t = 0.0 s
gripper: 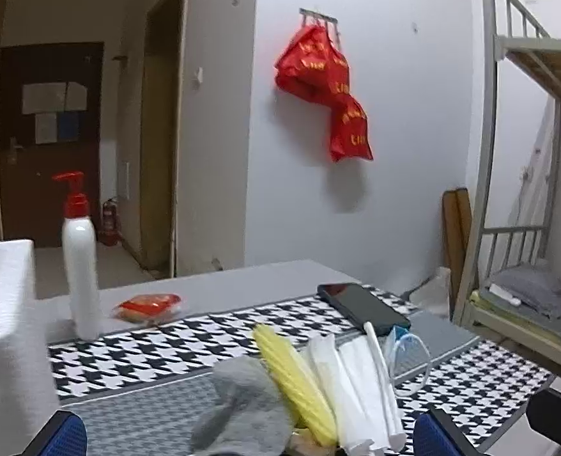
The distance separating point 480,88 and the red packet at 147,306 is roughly 8 ft.
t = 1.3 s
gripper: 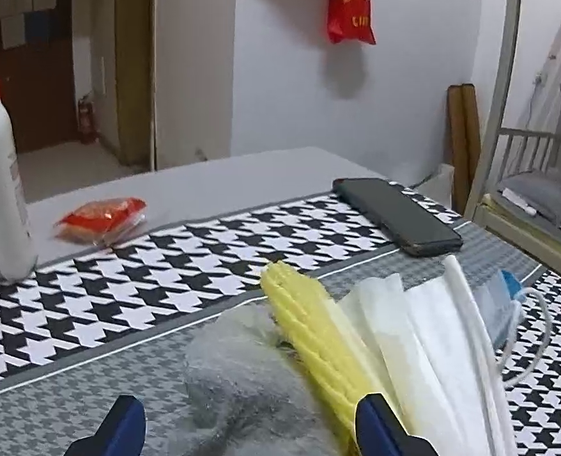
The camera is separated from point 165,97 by 6 ft.
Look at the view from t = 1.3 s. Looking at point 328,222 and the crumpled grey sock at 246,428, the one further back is point 328,222.
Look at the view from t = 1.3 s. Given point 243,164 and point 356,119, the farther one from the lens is point 356,119.
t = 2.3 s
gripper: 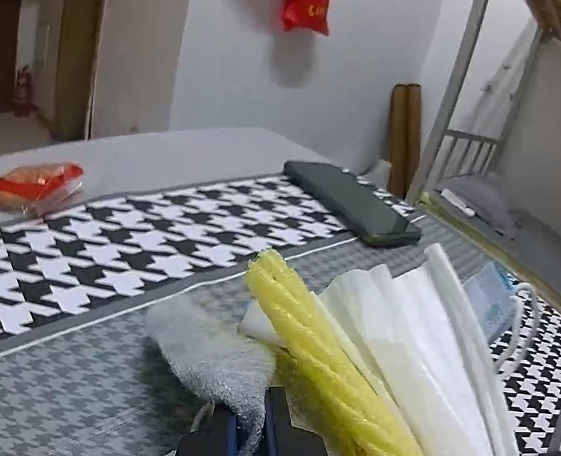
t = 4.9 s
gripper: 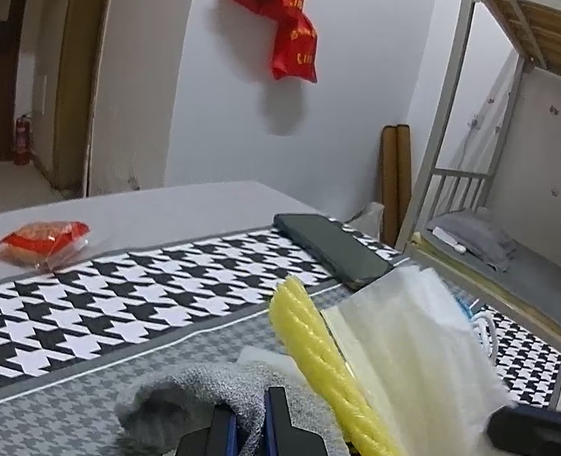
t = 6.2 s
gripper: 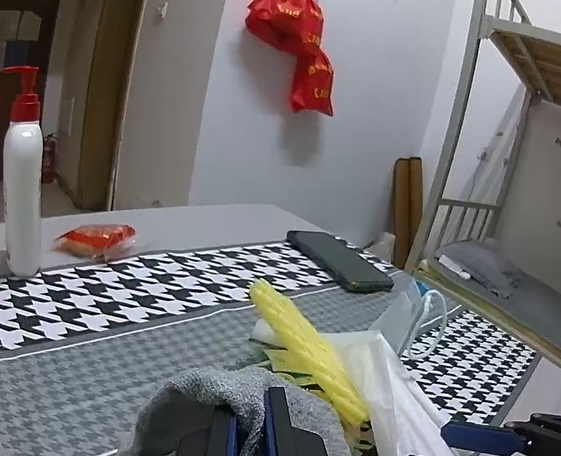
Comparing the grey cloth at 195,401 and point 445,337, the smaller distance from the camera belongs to the grey cloth at 195,401.
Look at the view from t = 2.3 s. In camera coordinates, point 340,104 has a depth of 6 ft.
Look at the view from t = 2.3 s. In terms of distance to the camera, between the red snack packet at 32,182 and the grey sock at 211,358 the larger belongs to the red snack packet.
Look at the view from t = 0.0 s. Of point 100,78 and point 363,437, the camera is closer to point 363,437.
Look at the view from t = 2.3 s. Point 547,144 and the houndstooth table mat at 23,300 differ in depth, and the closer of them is the houndstooth table mat at 23,300.
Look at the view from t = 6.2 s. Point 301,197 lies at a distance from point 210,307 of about 5 ft.
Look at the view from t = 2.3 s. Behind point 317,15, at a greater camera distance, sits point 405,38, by 2 ft.
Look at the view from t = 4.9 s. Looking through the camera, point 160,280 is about 1 ft away.
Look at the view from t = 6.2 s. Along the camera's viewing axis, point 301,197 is 6 ft out.
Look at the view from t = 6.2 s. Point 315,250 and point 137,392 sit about 1 ft from each other.
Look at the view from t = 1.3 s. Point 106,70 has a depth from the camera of 9 ft.
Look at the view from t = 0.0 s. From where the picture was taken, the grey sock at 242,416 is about 1 ft away.
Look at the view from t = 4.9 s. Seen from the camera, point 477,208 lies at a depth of 6 ft.
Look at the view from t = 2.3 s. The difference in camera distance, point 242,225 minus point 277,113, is -4 ft.
